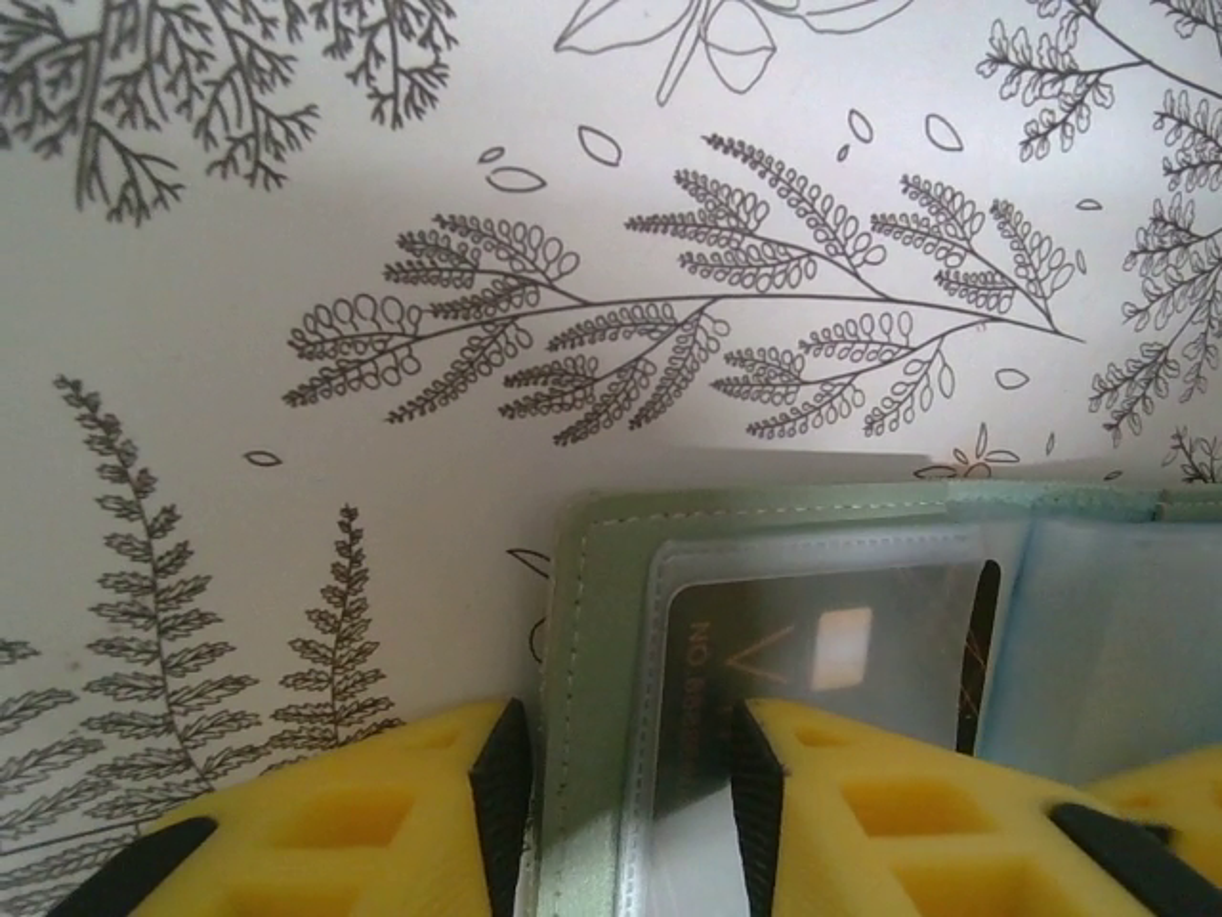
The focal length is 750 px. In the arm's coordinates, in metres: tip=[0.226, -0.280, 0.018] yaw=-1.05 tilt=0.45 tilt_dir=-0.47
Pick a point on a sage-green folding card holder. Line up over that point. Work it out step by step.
Sage-green folding card holder: pixel (625, 549)
Spot straight below the gripper: (631, 732)
Error right in the picture ≈ -0.001 m
Error up in the picture ≈ 0.025 m
Picture right, in the arm's axes = (cos(yaw), sin(yaw)) = (cos(-1.05), sin(-1.05)) = (0.498, -0.867)
Picture up, in the arm's axes = (-sin(yaw), cos(yaw)) = (0.867, 0.498)
Move = error right × picture right + error up × picture up = -0.001 × (0.498, -0.867) + 0.025 × (0.867, 0.498) = (0.021, 0.013) m
Goal = tip + move = (0.226, -0.280) + (0.021, 0.013) = (0.247, -0.267) m
Length of the move = √(0.021² + 0.013²) = 0.025 m
Lined up to begin with (within 0.02 m)? 0.025 ≥ 0.02, so no
